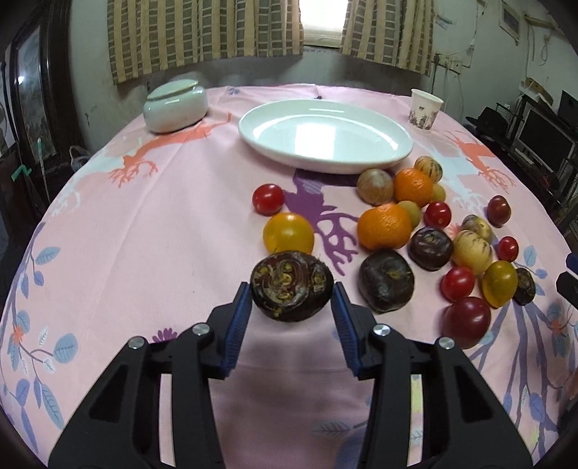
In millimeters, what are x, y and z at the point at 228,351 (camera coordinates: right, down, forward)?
(-22, 42, 71)

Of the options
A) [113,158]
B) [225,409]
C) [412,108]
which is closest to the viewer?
[225,409]

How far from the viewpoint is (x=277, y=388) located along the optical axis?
0.113 metres

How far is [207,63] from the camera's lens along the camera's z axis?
763 mm

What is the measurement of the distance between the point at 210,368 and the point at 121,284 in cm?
14.8

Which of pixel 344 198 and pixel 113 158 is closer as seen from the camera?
pixel 344 198

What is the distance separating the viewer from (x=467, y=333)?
0.339 ft

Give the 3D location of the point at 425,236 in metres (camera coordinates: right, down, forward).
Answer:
(0.121, 0.002, 0.173)

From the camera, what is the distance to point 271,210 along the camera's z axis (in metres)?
0.205

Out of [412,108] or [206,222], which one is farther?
[412,108]

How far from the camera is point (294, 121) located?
0.349m

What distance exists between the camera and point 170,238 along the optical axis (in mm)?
187

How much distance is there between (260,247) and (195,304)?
0.071 metres

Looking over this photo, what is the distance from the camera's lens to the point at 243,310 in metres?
0.099

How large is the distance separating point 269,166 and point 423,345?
24.4 centimetres

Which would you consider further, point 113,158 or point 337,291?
point 113,158

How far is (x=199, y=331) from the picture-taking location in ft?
0.242

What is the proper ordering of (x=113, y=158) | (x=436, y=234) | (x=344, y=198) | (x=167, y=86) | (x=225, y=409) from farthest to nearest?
(x=167, y=86), (x=113, y=158), (x=344, y=198), (x=436, y=234), (x=225, y=409)

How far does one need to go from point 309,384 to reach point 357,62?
1182 millimetres

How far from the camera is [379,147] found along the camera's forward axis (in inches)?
11.93

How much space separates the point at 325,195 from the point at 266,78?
94.6cm

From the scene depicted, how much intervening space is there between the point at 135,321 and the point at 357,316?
0.156 m

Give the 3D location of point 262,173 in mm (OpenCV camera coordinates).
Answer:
(-31, -71, 254)
